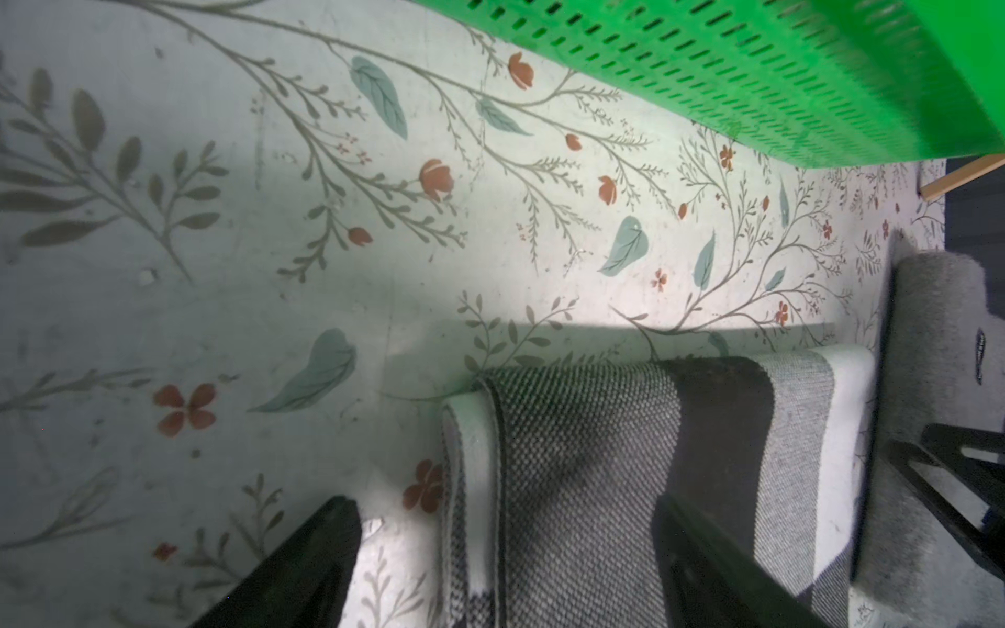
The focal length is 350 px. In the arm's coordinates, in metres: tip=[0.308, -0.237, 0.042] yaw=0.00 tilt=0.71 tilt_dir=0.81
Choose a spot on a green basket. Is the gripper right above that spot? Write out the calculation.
Green basket: at (828, 81)
Spot straight below the gripper: (499, 508)
Gap right in the image ~ 0.102 m
Gap up in the image ~ 0.121 m
Image right, in the arm's axes = (cos(yaw), sin(yaw)) = (cos(0.00), sin(0.00)) = (1.000, 0.000)
Image up, in the arm's axes = (-sin(yaw), cos(yaw)) = (0.000, 1.000)
Move = gap right * image right + gap up * image up = 0.102 * (1.000, 0.000) + 0.121 * (0.000, 1.000) = (0.102, 0.121) m
Target = tip + move = (0.308, -0.237) + (0.102, 0.121) = (0.410, -0.116) m
Length of the move = sqrt(0.102**2 + 0.121**2) = 0.158 m
Lined up (within 0.02 m)? 0.158 >= 0.02, so no
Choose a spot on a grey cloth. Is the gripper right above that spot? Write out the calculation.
Grey cloth: at (916, 572)
Spot straight below the gripper: (499, 508)
Gap right in the image ~ 0.350 m
Gap up in the image ~ -0.128 m
Image right, in the arm's axes = (cos(yaw), sin(yaw)) = (cos(0.00), sin(0.00)) = (1.000, 0.000)
Image up, in the arm's axes = (-sin(yaw), cos(yaw)) = (0.000, 1.000)
Move = gap right * image right + gap up * image up = 0.350 * (1.000, 0.000) + (-0.128) * (0.000, 1.000) = (0.350, -0.128) m
Target = tip + move = (0.308, -0.237) + (0.350, -0.128) = (0.658, -0.365) m
Length of the move = sqrt(0.350**2 + (-0.128)**2) = 0.373 m
Lined up (within 0.02 m)? 0.373 >= 0.02, so no
